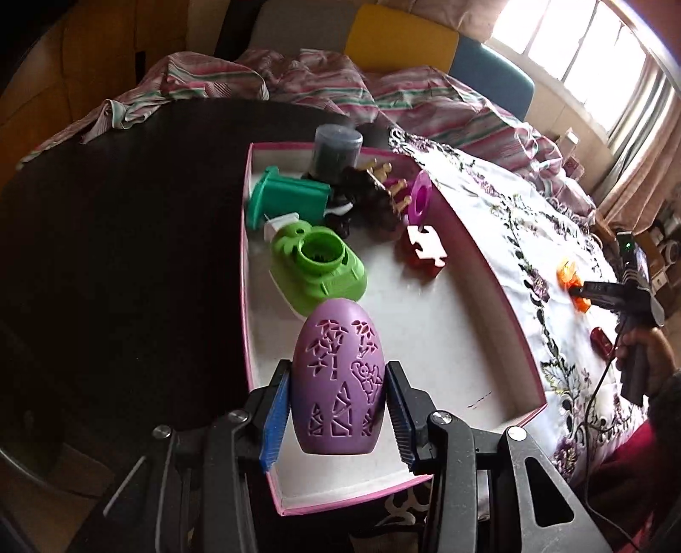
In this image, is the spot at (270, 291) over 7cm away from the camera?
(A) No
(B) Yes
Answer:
B
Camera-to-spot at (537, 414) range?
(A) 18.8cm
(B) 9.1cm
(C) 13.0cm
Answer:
C
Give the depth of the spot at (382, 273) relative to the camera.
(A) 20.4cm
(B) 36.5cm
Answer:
A
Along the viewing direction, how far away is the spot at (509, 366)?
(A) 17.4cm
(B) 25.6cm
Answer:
A
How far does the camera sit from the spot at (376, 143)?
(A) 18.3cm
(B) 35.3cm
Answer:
B
